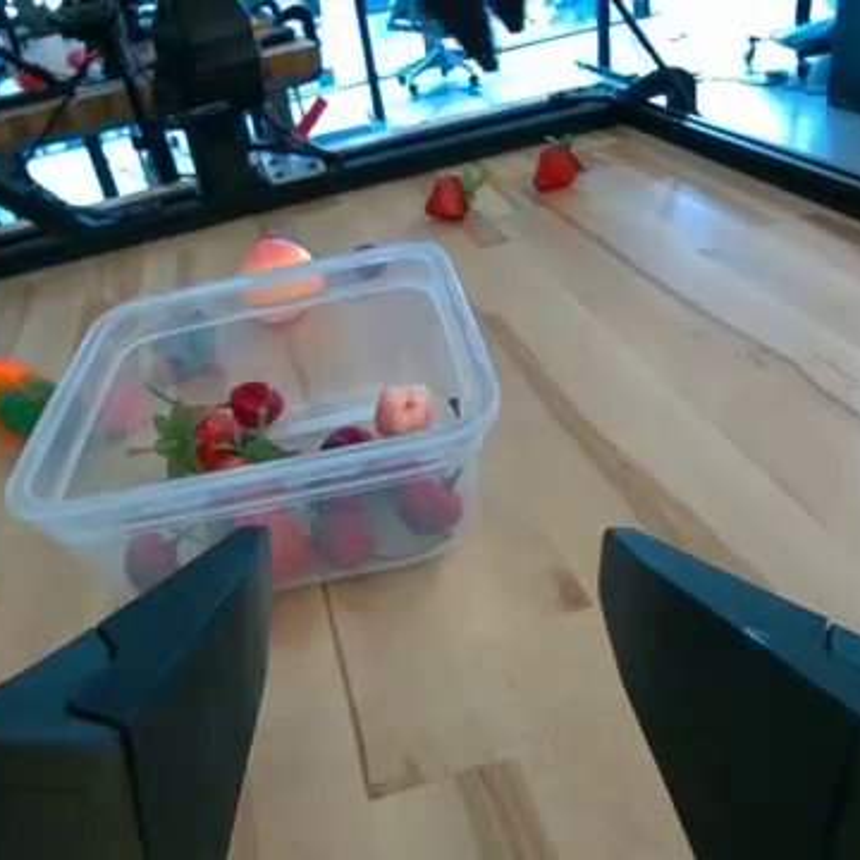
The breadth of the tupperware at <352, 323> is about 16 centimeters.
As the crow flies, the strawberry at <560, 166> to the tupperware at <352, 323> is 32 centimeters.
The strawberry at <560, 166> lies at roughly 61 centimeters from the camera.
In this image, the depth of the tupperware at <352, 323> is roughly 38 centimeters.
